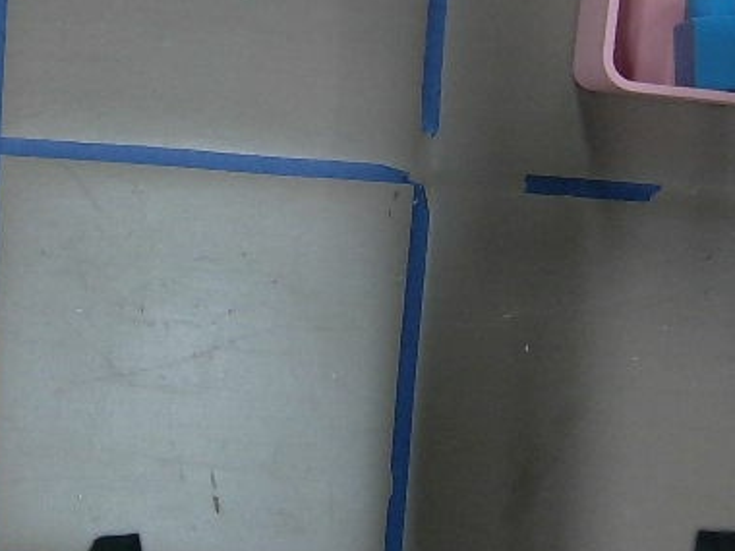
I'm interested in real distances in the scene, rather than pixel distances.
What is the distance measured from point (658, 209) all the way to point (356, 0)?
201 mm

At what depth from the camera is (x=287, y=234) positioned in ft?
1.628

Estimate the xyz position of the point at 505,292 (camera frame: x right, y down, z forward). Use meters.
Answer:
(0.077, 0.009, 0.500)

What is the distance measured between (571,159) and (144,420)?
0.279 meters

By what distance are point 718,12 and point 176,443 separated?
14.60 inches

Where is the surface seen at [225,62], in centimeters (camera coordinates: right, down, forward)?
(-7.8, -11.6, 48.3)

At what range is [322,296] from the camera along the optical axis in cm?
50.1

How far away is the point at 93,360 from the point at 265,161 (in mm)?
148

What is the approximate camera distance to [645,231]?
49.6 cm

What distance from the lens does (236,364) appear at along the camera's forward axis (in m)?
0.506

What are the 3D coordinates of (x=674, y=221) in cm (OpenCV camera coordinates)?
(16.8, -3.0, 49.5)

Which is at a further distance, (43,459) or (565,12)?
(43,459)

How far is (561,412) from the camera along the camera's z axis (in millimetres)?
509

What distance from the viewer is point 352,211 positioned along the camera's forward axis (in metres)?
0.494

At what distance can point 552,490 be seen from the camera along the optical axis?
0.515 m

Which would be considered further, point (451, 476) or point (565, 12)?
point (451, 476)

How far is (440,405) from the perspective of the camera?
509mm

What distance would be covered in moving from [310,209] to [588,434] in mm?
200

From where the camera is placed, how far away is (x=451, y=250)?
497 mm

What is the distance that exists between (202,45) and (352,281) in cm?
15.4
